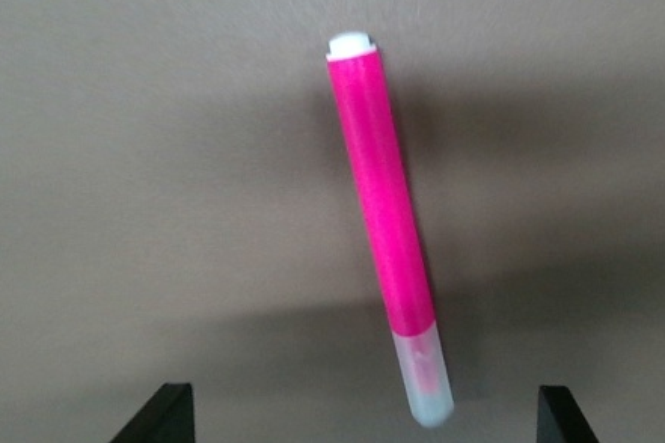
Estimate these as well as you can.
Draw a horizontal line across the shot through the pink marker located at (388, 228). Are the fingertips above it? no
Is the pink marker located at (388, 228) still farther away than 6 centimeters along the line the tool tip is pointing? no
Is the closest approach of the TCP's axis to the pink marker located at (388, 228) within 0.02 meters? no
